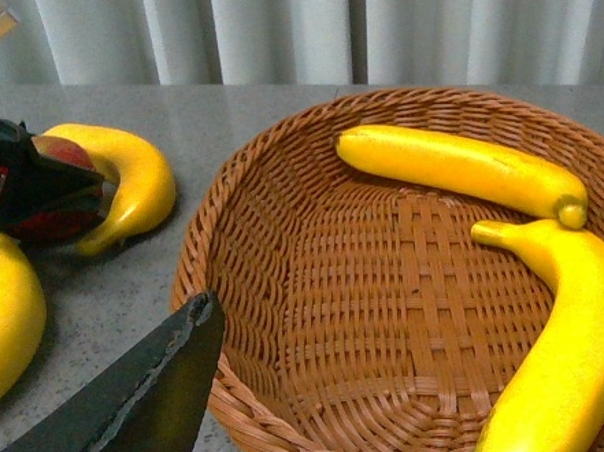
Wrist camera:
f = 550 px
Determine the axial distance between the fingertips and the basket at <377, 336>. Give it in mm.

132 mm

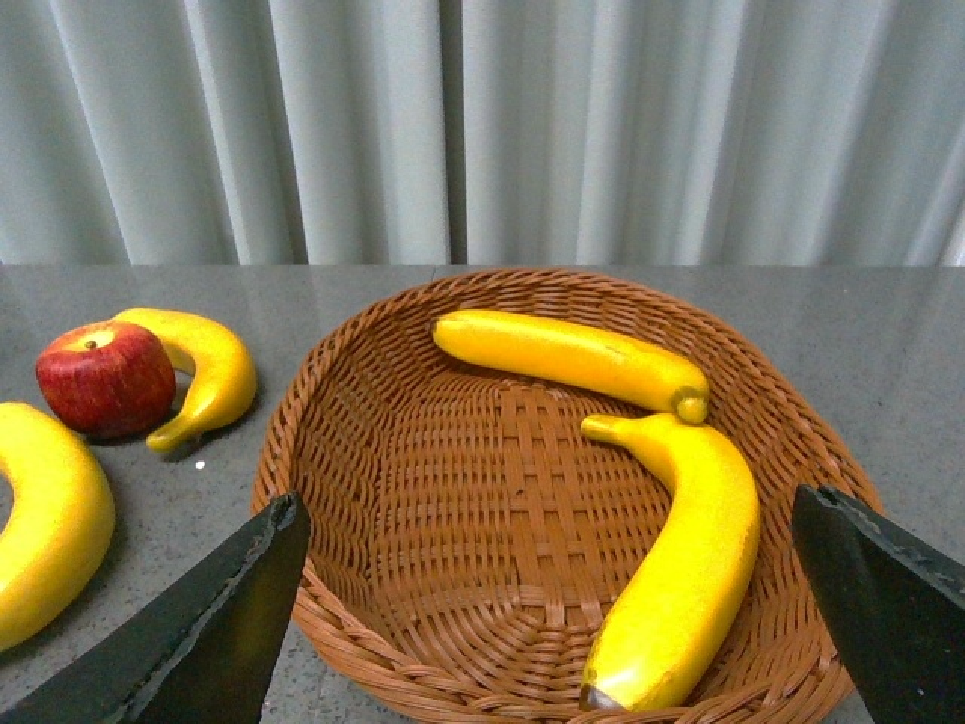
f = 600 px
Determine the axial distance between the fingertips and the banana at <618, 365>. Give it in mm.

237 mm

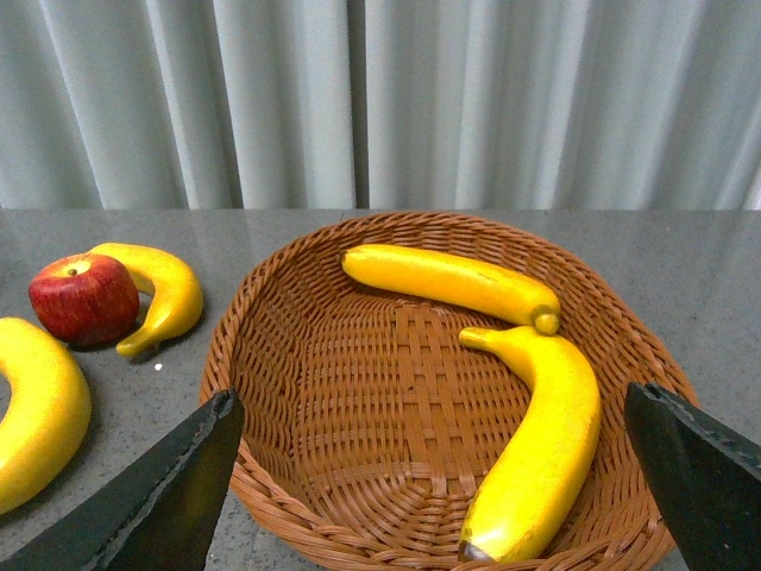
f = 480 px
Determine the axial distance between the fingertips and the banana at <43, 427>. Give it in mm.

111 mm

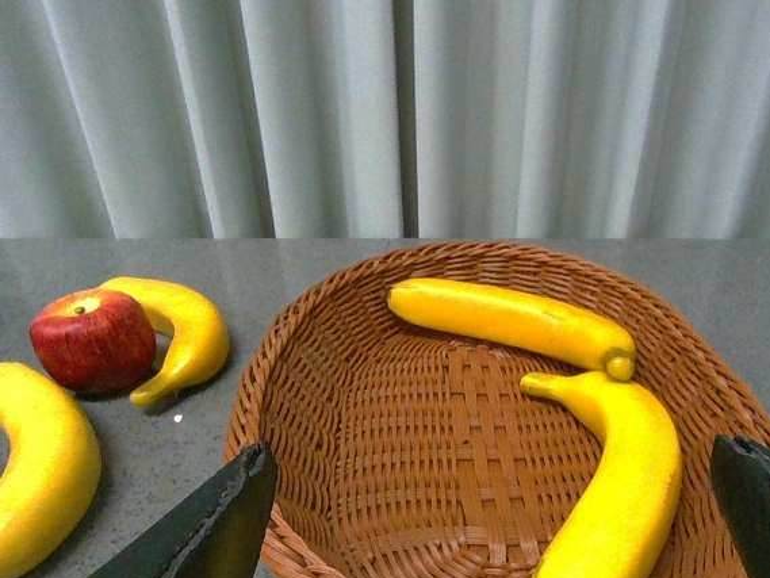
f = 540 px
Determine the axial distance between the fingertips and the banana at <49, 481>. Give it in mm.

114 mm

